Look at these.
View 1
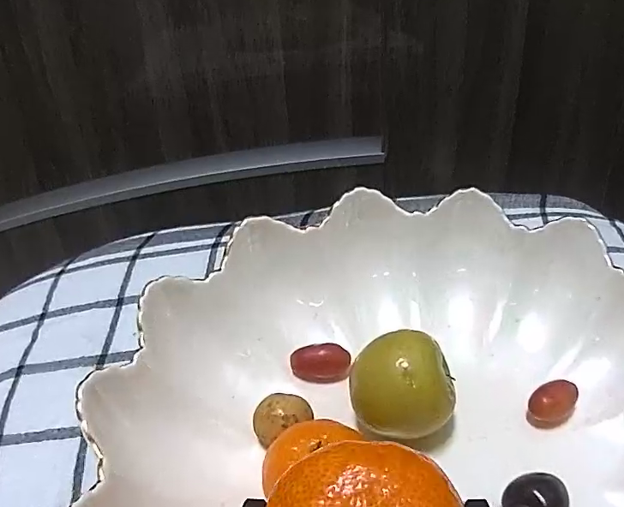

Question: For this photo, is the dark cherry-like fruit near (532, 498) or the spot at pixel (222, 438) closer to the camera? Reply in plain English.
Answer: The dark cherry-like fruit near (532, 498) and the spot at pixel (222, 438) differ in depth, and the closer of them is the dark cherry-like fruit near (532, 498).

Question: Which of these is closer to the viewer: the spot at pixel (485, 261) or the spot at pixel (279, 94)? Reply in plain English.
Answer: In the depth comparison of the spot at pixel (485, 261) and the spot at pixel (279, 94), the closer one is the spot at pixel (485, 261).

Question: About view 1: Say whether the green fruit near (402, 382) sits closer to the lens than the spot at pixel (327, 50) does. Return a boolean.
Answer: true

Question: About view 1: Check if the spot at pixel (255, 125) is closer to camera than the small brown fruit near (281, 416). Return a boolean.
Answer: false

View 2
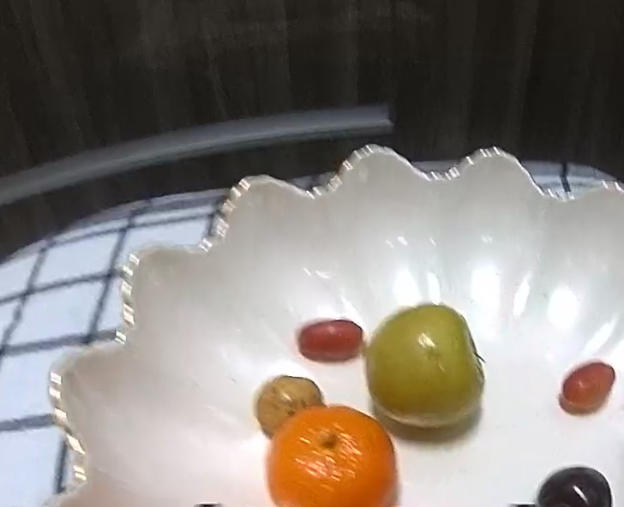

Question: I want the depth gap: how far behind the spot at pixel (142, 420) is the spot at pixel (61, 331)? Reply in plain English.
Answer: Behind the spot at pixel (142, 420), at a greater camera distance, sits the spot at pixel (61, 331), by 3.8 in.

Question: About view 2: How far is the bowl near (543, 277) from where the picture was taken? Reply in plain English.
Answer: Along the camera's viewing axis, the bowl near (543, 277) is 9.6 in out.

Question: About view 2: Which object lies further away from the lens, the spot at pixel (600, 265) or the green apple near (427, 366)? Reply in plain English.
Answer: Depth comparison of the spot at pixel (600, 265) and the green apple near (427, 366): the farther is the spot at pixel (600, 265).

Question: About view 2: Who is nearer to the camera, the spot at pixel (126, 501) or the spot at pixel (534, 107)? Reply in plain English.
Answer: Measured from the camera, the closer of the spot at pixel (126, 501) and the spot at pixel (534, 107) is the spot at pixel (126, 501).

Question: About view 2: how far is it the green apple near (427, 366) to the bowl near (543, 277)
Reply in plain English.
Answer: The estimated distance from the bowl near (543, 277) to the green apple near (427, 366) is 4.0 in.

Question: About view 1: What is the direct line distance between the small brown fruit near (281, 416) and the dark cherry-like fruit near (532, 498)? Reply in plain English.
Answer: The distance separating the small brown fruit near (281, 416) and the dark cherry-like fruit near (532, 498) is roughly 4.4 in.

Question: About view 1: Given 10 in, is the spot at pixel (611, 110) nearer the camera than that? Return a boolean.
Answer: false

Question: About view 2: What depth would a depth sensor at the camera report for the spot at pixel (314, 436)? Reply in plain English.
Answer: The spot at pixel (314, 436) is at a depth of 6.4 in.

